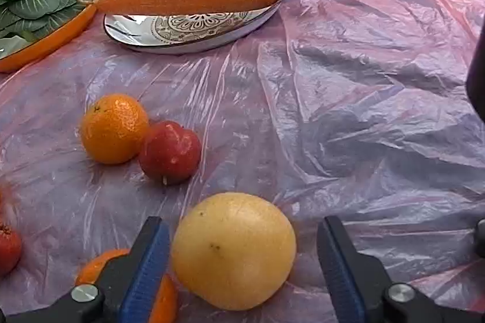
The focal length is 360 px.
the grapefruit @ (231,254) grip opening (meters) ... 0.049
distance camera to the grapefruit @ (231,254) (meters) ... 0.128
